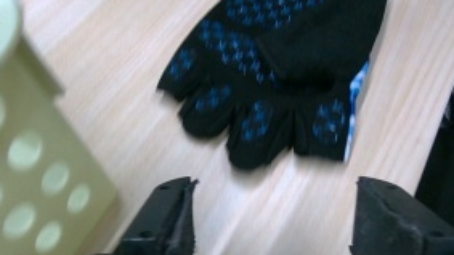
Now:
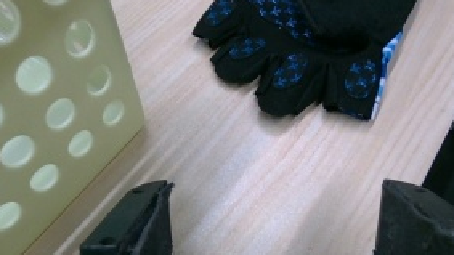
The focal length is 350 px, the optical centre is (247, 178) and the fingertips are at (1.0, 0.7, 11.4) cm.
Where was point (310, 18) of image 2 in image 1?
[272, 62]
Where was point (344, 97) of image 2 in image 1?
[313, 143]
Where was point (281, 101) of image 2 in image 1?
[251, 153]
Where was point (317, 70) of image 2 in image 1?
[284, 118]
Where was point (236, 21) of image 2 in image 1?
[199, 72]
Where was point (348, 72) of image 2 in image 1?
[316, 116]
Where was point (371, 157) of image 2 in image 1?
[348, 203]
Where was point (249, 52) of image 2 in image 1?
[215, 103]
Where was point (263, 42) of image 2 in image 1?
[229, 90]
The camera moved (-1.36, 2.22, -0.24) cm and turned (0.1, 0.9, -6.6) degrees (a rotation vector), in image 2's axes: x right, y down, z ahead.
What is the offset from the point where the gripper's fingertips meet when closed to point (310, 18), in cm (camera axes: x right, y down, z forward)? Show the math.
Match in image 1: (272, 62)
Lens distortion: small
With the camera's turn undone = (272, 62) rotated by (-0.1, -0.9, 6.6) degrees = (280, 66)
Parallax in y = 66 - 18 = 48 px
Pixels from centre = 66 - 178 = -112 px
Depth = (focal length * move down - pixels from centre * move ahead) / parallax = (350 * 2.22 - (-112) * (-0.24)) / 48 = (777 - 26.88) / 48 = 750.12 / 48 = 15.6 cm
Right of the camera = (x - centre x) * depth / focal length = (310 - 247) * 15.6 / 350 = 2.8 cm
Down from the camera = (y - centre y) * depth / focal length = (18 - 178) * 15.6 / 350 = -7.1 cm
From the fingertips = (right, down, depth) - fingertips = (2.8, -7.1, 15.6) - (1.0, 0.7, 11.4) = (1.8, -7.8, 4.2) cm
Between the fingers? no
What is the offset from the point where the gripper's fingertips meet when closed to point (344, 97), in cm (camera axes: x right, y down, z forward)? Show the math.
Match in image 1: (313, 143)
Lens distortion: small
With the camera's turn undone = (313, 143) rotated by (-0.1, -0.9, 6.6) degrees = (311, 151)
Parallax in y = 151 - 97 = 54 px
Pixels from centre = 151 - 178 = -27 px
Depth = (focal length * move down - pixels from centre * move ahead) / parallax = (350 * 2.22 - (-27) * (-0.24)) / 54 = (777 - 6.48) / 54 = 770.52 / 54 = 14.3 cm
Right of the camera = (x - centre x) * depth / focal length = (344 - 247) * 14.3 / 350 = 4.0 cm
Down from the camera = (y - centre y) * depth / focal length = (97 - 178) * 14.3 / 350 = -3.3 cm
From the fingertips = (right, down, depth) - fingertips = (4.0, -3.3, 14.3) - (1.0, 0.7, 11.4) = (3.0, -4.0, 2.9) cm
Between the fingers? no
